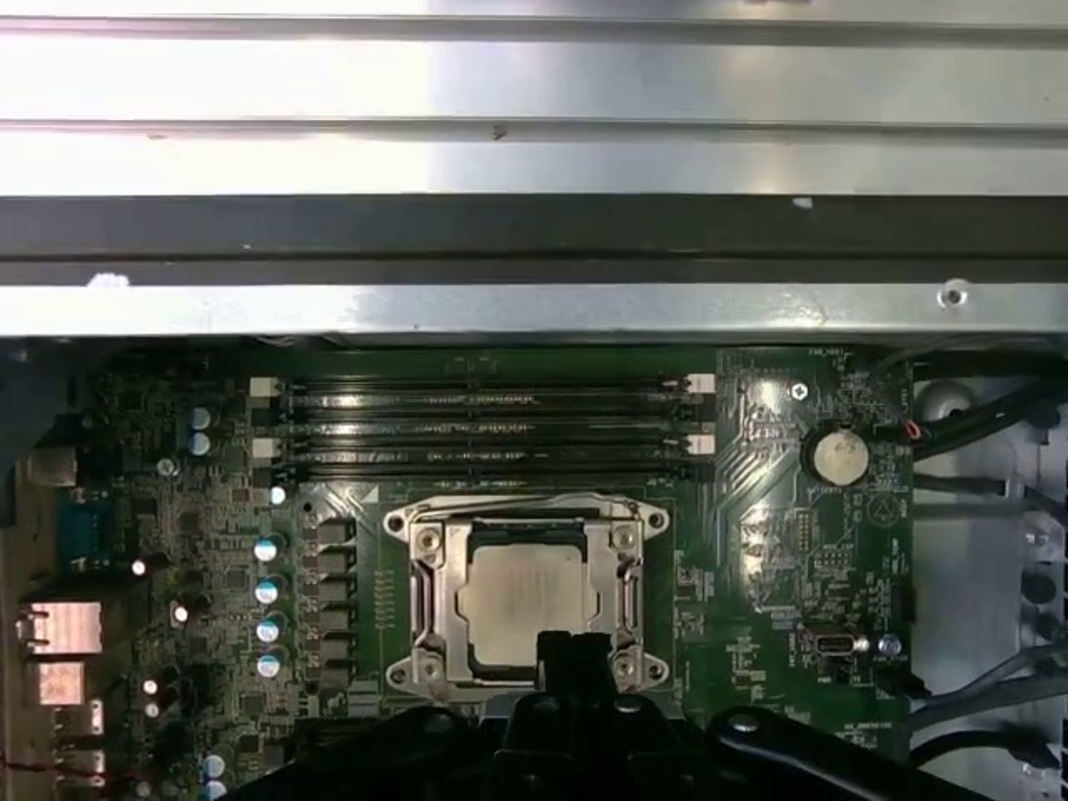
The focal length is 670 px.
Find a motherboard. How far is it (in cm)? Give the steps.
Pixel: (309, 543)
Endpoints: (45, 571), (908, 571)
Size in the image = 908 - 45 = 863 px
True size: about 30.6 cm
Distance = focal length * true size / size in the image = 670 * 30.6 / 863 = 23.8 cm
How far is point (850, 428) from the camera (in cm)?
23.4
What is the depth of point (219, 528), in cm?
23.8
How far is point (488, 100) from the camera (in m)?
0.26
